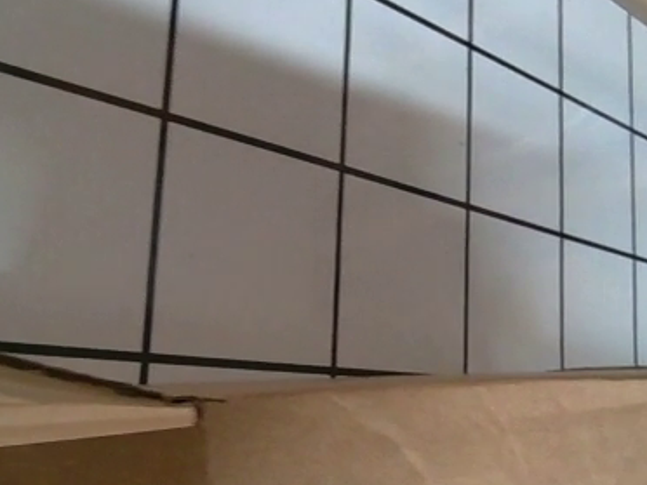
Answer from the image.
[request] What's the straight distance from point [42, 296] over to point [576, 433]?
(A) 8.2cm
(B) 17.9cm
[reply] B
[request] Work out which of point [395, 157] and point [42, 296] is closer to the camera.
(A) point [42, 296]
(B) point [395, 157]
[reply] A
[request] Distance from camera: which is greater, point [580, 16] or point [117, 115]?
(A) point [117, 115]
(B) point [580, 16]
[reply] B
